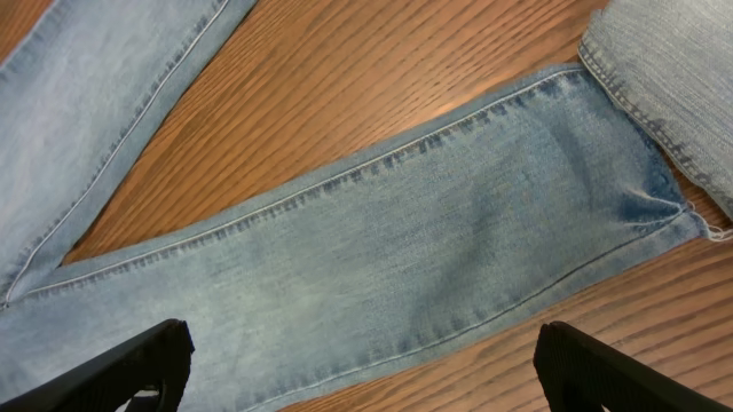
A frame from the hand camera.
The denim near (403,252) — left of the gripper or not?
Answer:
No.
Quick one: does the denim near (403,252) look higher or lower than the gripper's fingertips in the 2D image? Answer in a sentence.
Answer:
In the 2D image, the denim near (403,252) appears higher than the gripper's fingertips.
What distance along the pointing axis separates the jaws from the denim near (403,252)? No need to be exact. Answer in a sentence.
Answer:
Projected onto the approach axis, the distance from the fingertips to the denim near (403,252) comes to 17 cm.
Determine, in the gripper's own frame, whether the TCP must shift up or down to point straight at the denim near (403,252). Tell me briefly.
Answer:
You'd move down.
